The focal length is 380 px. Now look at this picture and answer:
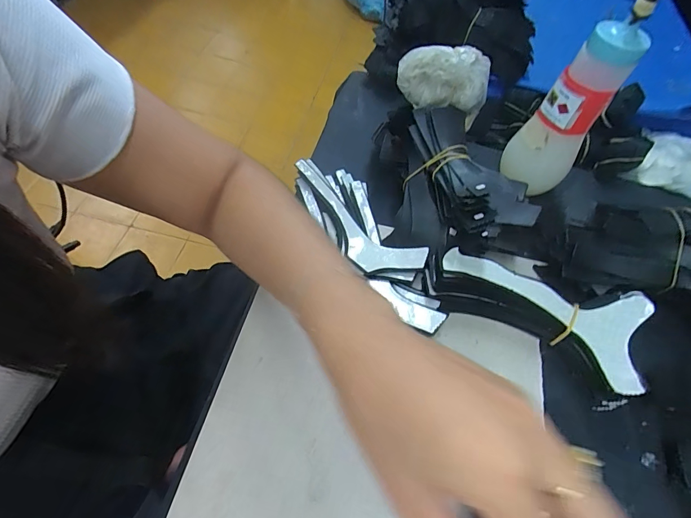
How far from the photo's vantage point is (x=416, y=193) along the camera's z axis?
38.9 cm

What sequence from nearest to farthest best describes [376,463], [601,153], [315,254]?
[376,463]
[315,254]
[601,153]

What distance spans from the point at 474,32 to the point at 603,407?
45.8 centimetres

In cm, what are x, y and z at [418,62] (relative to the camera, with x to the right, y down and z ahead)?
(8.9, -23.8, 45.9)

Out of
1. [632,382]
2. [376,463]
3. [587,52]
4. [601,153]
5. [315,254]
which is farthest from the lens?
[601,153]

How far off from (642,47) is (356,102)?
1.030 feet

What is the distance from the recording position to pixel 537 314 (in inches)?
13.56

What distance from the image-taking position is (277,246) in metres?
0.26

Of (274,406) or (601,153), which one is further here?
(601,153)

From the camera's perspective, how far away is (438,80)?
1.511 ft

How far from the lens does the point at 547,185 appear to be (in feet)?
1.45

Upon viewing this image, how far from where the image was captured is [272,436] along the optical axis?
29.7cm

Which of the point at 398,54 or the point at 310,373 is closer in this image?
the point at 310,373

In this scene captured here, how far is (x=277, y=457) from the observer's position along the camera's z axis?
0.952 ft

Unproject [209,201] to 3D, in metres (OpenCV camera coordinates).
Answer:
(-0.100, -0.042, 0.277)

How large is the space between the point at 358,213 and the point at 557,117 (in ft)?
0.71

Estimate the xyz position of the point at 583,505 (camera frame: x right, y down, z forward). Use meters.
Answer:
(0.086, 0.089, 0.137)

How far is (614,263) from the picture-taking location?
1.190 feet

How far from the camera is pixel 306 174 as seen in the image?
1.400ft

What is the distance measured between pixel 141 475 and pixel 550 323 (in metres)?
0.40

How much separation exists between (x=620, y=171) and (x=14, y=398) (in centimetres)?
62.6

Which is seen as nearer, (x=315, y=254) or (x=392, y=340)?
(x=392, y=340)

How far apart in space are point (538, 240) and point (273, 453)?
13.02 inches
